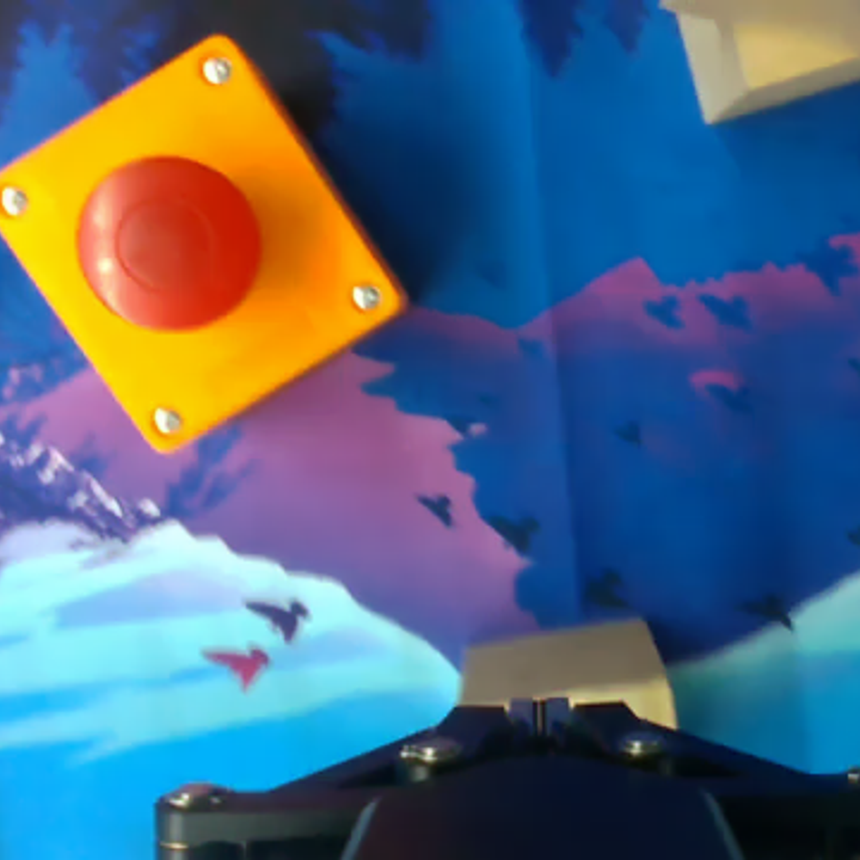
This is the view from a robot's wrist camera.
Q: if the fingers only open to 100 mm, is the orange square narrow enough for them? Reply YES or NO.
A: YES
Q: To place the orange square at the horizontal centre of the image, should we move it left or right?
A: right
